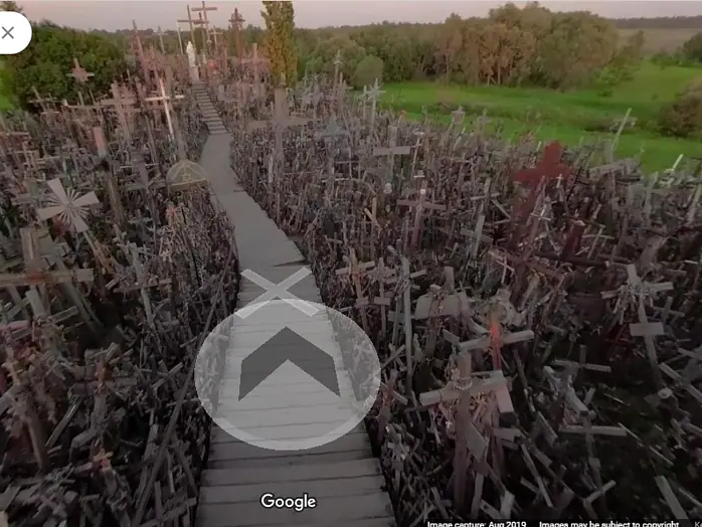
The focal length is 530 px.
Q1. Can you tell how far the wooden plank at x=295, y=489 is from the camera (feet)?
A1. 16.1

Q2. Tell me the distance from the viewpoint to the large wooden crucifix at x=464, y=421. [feet]
A2. 14.6

Q3. What's the length of the vector from the wooden plank at x=295, y=489 to the large wooden crucifix at x=464, y=421 (feet)?
A3. 5.5

Q4. How long do you think the wooden plank at x=295, y=489 is (feet)?
A4. 5.6

